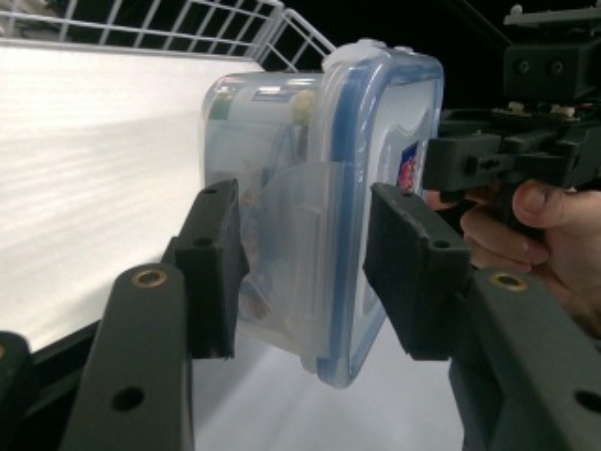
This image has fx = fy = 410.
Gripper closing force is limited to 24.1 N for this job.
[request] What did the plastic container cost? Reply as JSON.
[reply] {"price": null, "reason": "can't tell from the photo"}
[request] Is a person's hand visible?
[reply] Yes, on the right.
[request] Compared with the surface at x=271, y=322, is the box at x=322, y=188 closer to the camera? Format: JSON
[reply] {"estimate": true}
[request] Find the depth of the surface at x=164, y=299. Give it in millimetres. Format: JSON
[reply] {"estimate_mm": 68}
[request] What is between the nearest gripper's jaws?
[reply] A clear plastic container with a blue-edged lid is between the jaws.
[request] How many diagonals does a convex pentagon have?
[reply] Five diagonals.
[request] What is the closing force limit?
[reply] The closing force limit is 24.1 N.
